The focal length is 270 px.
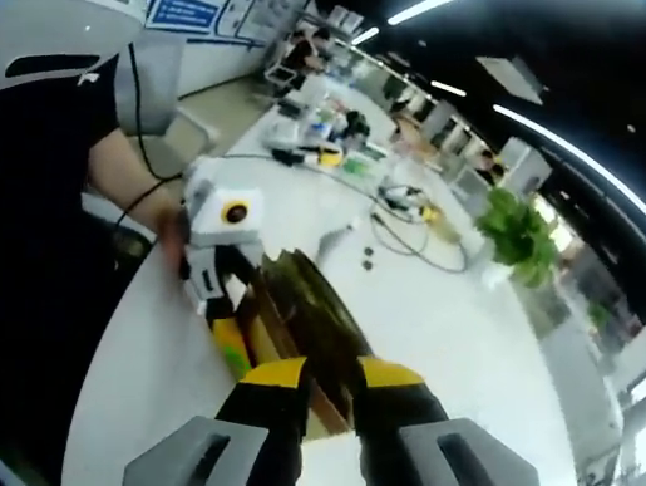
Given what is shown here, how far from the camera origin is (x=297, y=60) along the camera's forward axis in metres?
3.22

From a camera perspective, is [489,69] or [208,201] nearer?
[208,201]

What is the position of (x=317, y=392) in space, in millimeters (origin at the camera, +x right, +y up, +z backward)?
(-3, -86, -137)

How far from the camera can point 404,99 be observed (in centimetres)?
513.4

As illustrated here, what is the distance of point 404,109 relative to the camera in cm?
525.1

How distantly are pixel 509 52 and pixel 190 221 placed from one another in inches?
160.12

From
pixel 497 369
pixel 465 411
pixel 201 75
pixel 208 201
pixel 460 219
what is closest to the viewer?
pixel 208 201

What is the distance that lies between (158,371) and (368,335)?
297 millimetres

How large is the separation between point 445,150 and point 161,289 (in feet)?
19.75

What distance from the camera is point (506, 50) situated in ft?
7.24

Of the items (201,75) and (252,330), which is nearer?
(252,330)

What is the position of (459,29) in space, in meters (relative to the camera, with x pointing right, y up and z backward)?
(2.019, 3.158, -2.591)

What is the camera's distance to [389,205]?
0.80 metres

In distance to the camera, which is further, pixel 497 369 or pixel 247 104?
pixel 247 104

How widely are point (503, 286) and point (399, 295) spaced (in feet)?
2.36

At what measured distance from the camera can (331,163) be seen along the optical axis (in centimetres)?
70.3

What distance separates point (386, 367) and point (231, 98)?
13.686 ft

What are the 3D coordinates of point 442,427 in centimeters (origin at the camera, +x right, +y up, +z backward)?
(3.4, -5.4, -5.8)

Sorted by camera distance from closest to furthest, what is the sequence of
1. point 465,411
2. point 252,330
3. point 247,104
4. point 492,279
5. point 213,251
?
1. point 252,330
2. point 213,251
3. point 465,411
4. point 492,279
5. point 247,104

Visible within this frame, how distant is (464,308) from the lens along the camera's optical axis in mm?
608

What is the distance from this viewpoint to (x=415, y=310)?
1.628 ft

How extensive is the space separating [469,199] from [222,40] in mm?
3798

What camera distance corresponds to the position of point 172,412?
0.611ft
